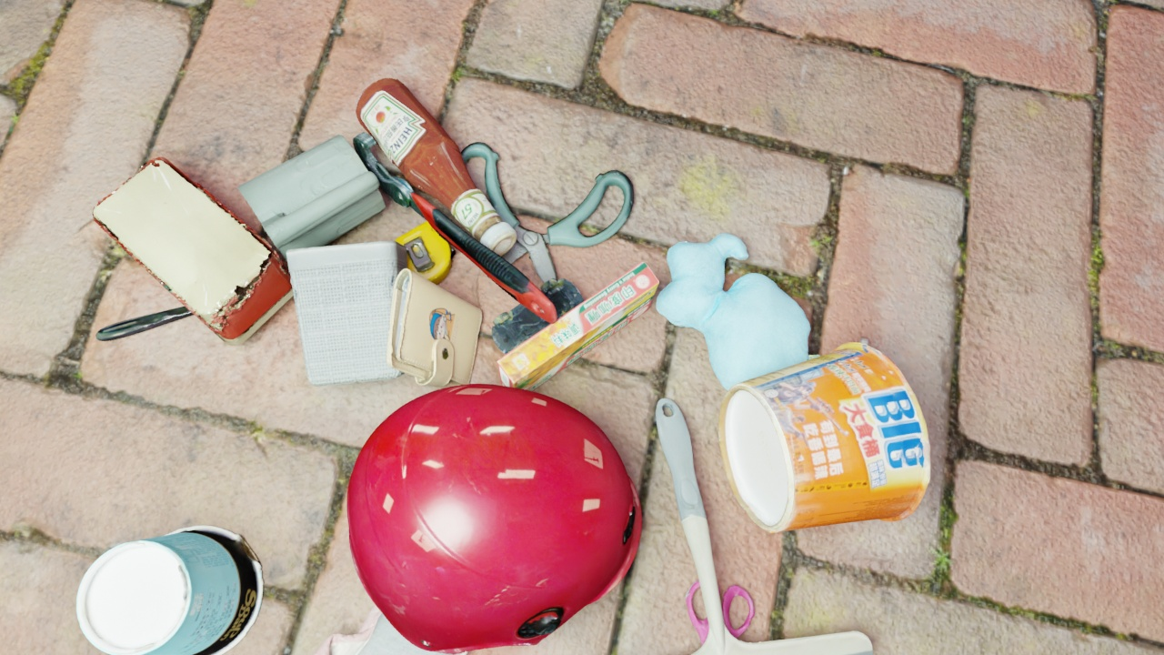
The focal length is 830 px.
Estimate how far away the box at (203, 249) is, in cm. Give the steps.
Opposite edges: (93, 210), (290, 296)
Real size parallel to the image plane ~ 18.8 cm
Apparent size = sqrt((290 - 93)**2 + (296 - 210)**2) = 215 px
Depth = focal length * real size / apparent size = 830 * 18.8 / 215 = 72.6 cm
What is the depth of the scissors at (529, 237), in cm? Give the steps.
Opposite edges: (485, 192), (633, 192)
Real size parallel to the image plane ~ 14.3 cm
Apparent size = 633 - 485 = 148 px
Depth = focal length * real size / apparent size = 830 * 14.3 / 148 = 80.2 cm
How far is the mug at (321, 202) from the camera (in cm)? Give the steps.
Opposite edges: (264, 232), (374, 174)
Real size parallel to the image plane ~ 11.1 cm
Apparent size = sqrt((374 - 264)**2 + (232 - 174)**2) = 124 px
Depth = focal length * real size / apparent size = 830 * 11.1 / 124 = 74.3 cm
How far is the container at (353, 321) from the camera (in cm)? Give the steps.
Opposite edges: (346, 244), (346, 383)
Real size parallel to the image plane ~ 12.0 cm
Apparent size = 383 - 244 = 139 px
Depth = focal length * real size / apparent size = 830 * 12.0 / 139 = 71.7 cm
